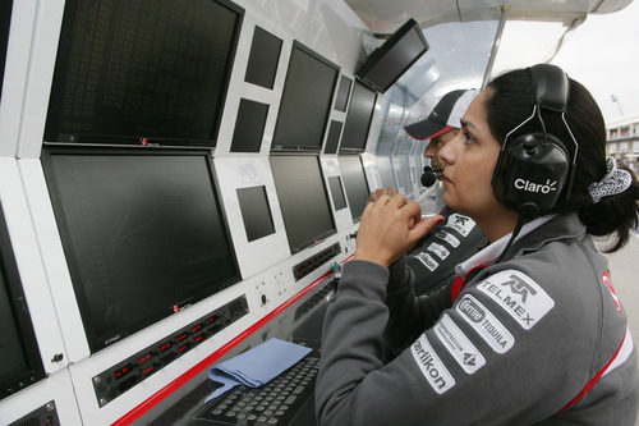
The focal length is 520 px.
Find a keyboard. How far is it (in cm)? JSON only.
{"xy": [265, 398], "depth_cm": 86.7}
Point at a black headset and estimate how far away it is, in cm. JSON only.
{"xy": [537, 152], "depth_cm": 67.7}
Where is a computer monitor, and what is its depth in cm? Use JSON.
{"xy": [137, 233], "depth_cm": 98.2}
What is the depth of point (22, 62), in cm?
79.0
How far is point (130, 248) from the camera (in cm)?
96.2
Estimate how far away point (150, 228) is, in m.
1.013
